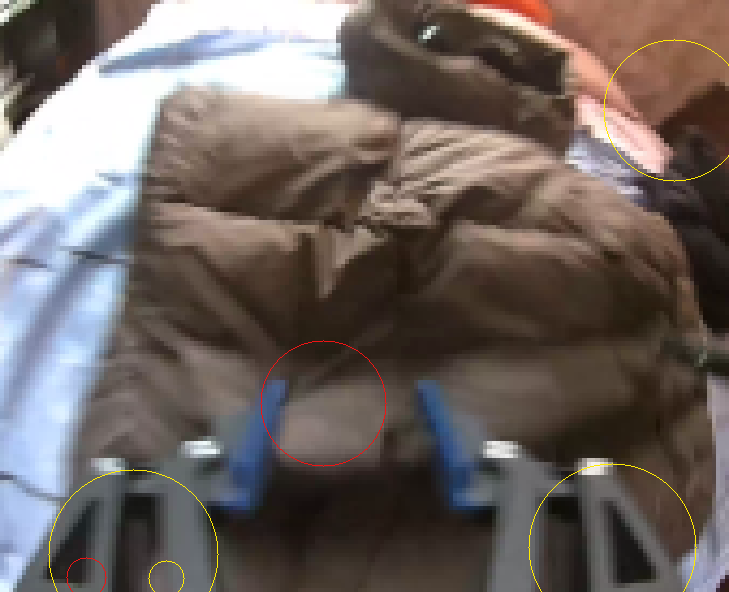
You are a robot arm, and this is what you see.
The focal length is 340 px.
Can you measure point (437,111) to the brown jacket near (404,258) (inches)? 5.8 in
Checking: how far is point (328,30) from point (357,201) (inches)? 15.4 in
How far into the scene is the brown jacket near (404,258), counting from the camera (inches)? 6.4 in
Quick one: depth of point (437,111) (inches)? 9.1 in
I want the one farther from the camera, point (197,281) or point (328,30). point (328,30)
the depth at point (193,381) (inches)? 5.1 in
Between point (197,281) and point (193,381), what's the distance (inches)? 1.8 in
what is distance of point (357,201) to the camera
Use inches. 7.1 in
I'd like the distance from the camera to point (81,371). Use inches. 5.1 in
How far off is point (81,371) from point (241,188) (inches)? 5.4 in
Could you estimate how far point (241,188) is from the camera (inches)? 6.6 in
